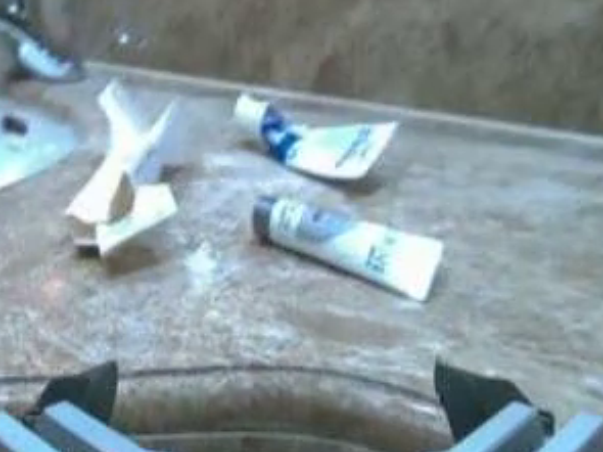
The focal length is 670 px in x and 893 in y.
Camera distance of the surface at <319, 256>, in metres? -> About 0.406 metres.
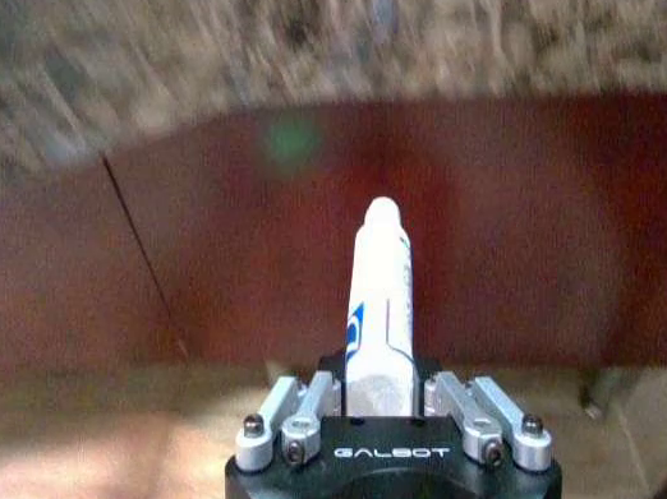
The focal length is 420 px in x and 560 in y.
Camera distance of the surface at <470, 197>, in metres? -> About 0.484 metres.
